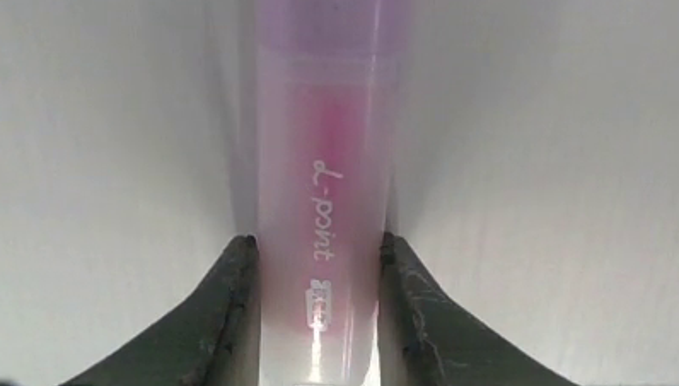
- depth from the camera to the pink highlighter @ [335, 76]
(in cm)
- 11.6 centimetres
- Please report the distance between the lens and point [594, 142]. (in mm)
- 135 millimetres
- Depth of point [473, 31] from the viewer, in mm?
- 126 millimetres
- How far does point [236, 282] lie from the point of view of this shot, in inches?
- 4.6 inches
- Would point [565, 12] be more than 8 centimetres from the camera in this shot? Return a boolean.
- true
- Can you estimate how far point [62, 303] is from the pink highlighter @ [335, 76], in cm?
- 9.0 centimetres
